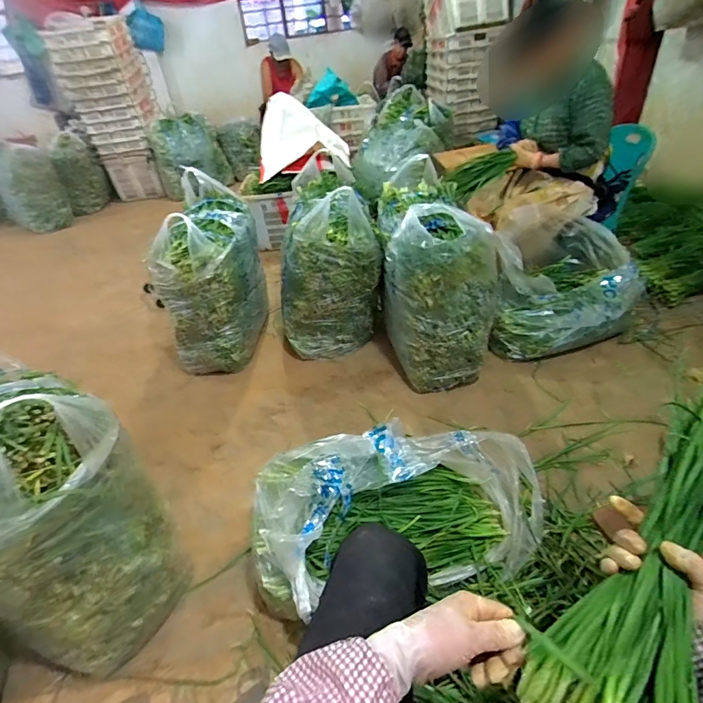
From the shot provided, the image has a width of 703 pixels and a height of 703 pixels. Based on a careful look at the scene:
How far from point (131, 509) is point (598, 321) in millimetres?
1502

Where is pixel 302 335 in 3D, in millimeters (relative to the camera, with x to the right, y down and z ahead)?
(-199, -65, 1681)

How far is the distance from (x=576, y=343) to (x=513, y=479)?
0.690 meters

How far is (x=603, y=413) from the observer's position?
54.37 inches

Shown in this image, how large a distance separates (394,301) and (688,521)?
106.1cm

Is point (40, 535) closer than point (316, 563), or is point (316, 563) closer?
point (40, 535)

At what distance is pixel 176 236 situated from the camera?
1369 millimetres

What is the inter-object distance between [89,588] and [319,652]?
670mm

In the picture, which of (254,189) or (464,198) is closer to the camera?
(464,198)

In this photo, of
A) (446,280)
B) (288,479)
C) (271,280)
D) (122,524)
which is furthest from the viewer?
(271,280)

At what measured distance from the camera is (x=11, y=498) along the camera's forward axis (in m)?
0.657

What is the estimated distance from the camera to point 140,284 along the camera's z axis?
2.359 metres

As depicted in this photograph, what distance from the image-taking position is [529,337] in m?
1.492

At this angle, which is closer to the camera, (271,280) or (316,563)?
(316,563)

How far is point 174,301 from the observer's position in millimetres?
1478

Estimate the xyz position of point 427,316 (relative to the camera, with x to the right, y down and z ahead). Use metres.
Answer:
(0.240, -0.109, 1.300)

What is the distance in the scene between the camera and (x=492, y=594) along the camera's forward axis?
829mm

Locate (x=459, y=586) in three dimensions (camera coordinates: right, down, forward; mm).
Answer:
(221, 483, 850)

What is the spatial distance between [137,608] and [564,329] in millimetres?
1476

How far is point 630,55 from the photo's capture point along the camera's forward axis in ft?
6.496

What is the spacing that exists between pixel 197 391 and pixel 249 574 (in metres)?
0.790

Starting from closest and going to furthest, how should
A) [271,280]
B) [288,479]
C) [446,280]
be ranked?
[288,479], [446,280], [271,280]

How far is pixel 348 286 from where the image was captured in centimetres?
152.9
